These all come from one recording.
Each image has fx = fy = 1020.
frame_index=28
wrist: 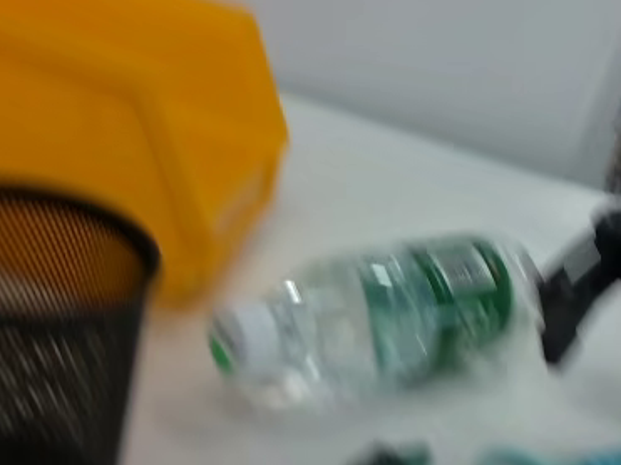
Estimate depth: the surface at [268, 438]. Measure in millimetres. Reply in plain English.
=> The picture puts the surface at [268, 438] at a depth of 413 millimeters.
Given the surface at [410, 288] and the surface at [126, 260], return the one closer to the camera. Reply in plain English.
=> Weighing the surface at [410, 288] against the surface at [126, 260] for camera distance, the nearer is the surface at [126, 260].
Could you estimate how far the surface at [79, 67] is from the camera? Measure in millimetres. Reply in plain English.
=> The surface at [79, 67] has a depth from the camera of 425 millimeters.
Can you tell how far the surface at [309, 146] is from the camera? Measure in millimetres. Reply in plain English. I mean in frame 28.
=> The depth of the surface at [309, 146] is 734 millimeters.
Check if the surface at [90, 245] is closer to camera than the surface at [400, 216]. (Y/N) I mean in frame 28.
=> Y
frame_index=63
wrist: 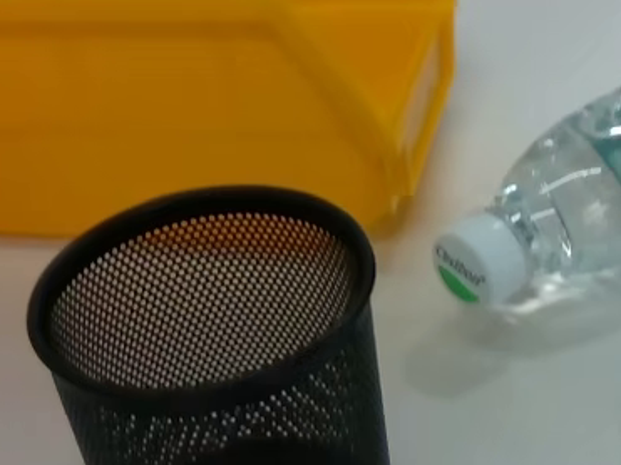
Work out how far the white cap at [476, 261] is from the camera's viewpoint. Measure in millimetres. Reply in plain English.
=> The z-distance from the camera to the white cap at [476, 261] is 336 millimeters.
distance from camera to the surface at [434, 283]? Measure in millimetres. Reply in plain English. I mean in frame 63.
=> In camera coordinates, the surface at [434, 283] has a depth of 391 millimeters.
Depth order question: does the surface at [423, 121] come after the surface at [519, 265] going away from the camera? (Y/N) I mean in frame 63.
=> Y
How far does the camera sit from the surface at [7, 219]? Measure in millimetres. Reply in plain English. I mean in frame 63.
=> From where the picture was taken, the surface at [7, 219] is about 453 millimeters away.
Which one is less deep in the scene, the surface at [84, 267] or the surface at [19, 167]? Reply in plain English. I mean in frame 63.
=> Between the surface at [84, 267] and the surface at [19, 167], the lens is nearest to the surface at [84, 267].
